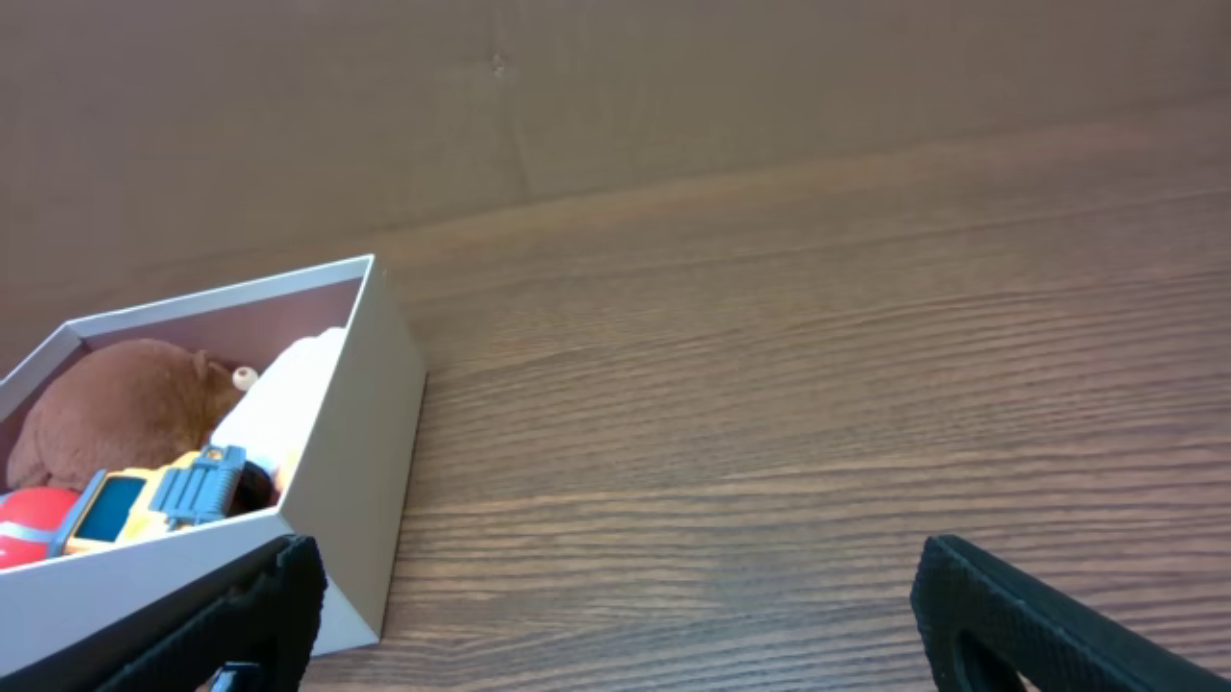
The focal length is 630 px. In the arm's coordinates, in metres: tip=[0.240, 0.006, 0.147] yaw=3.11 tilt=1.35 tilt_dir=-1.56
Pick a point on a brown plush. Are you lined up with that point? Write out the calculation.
Brown plush: at (135, 404)
Where the gripper would land if lowered straight down: below the image
Gap right in the image: about -0.263 m
Gap up in the image: about 0.176 m
Image right, in the arm's axes = (cos(yaw), sin(yaw)) = (cos(3.11), sin(3.11)) = (-1.000, 0.032)
Image up, in the arm's axes = (-sin(yaw), cos(yaw)) = (-0.032, -1.000)
Move = gap right * image right + gap up * image up = -0.263 * (-1.000, 0.032) + 0.176 * (-0.032, -1.000) = (0.257, -0.184) m
Goal = tip + move = (0.240, 0.006) + (0.257, -0.184) = (0.497, -0.178) m
Length of the move = sqrt(0.257^2 + (-0.184)^2) = 0.316 m
Lined up (within 0.02 m)? 0.316 >= 0.02, so no
